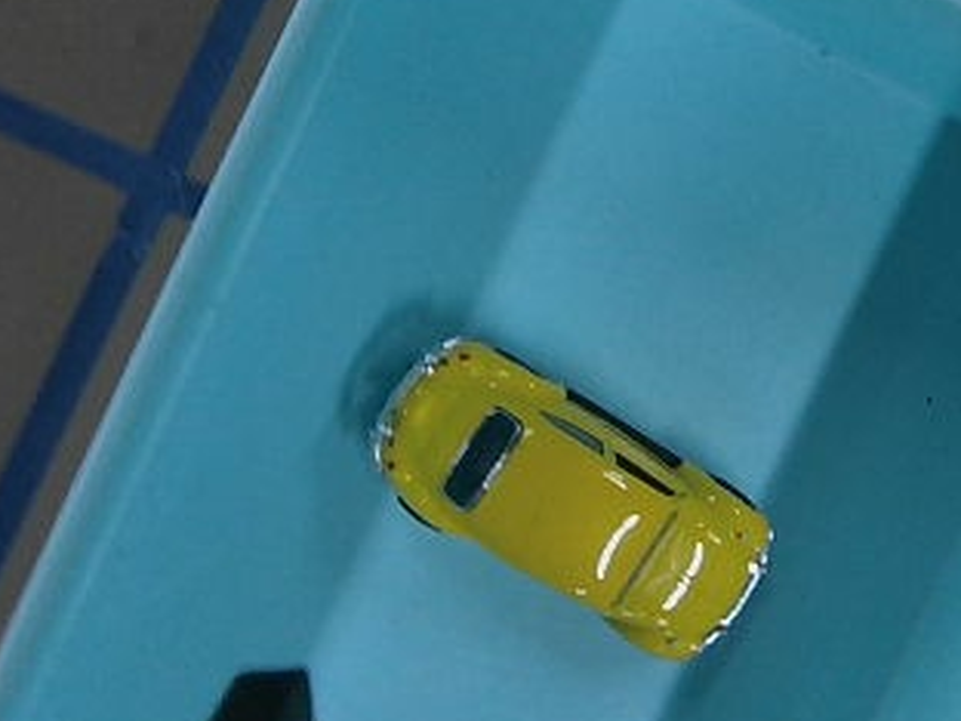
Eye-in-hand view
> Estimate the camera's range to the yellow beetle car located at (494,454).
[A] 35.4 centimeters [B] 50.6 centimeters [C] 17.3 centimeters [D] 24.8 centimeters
[A] 35.4 centimeters
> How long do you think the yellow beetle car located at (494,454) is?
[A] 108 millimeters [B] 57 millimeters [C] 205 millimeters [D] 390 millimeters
[A] 108 millimeters
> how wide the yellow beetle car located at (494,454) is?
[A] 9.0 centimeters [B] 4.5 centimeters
[B] 4.5 centimeters
